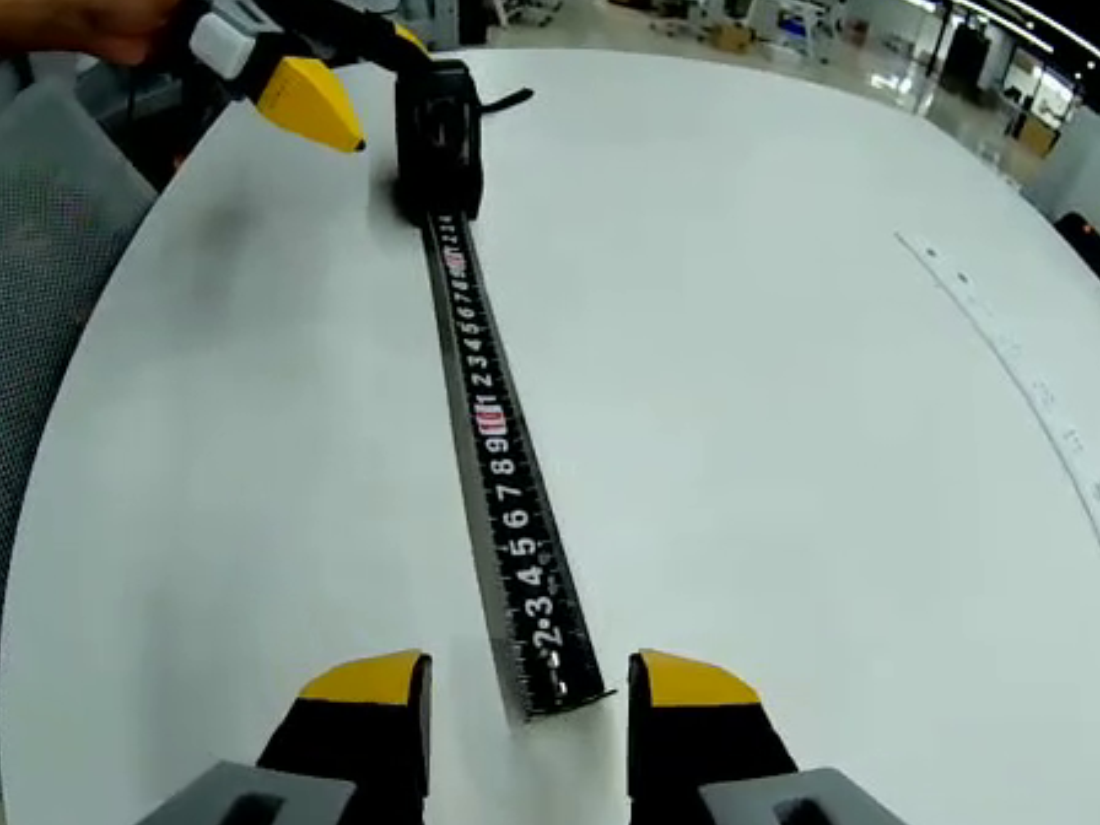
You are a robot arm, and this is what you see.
Determine whether the black numbered blade is narrower than 1cm.

no

Report the depth value at the black numbered blade.

about 15.5cm

